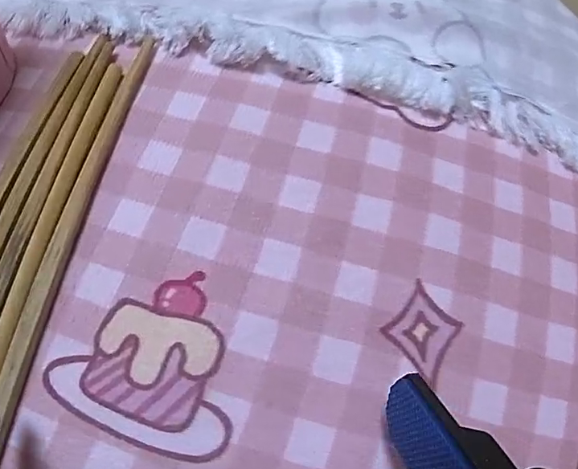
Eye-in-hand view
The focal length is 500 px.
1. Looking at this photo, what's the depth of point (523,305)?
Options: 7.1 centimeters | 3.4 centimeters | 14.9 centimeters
14.9 centimeters
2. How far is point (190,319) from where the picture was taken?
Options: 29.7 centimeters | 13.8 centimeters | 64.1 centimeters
13.8 centimeters
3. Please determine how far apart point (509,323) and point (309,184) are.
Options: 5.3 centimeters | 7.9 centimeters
7.9 centimeters
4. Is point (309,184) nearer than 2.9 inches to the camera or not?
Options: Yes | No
No
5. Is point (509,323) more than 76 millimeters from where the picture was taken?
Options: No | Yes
Yes
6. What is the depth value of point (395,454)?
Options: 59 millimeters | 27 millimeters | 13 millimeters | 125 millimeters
125 millimeters
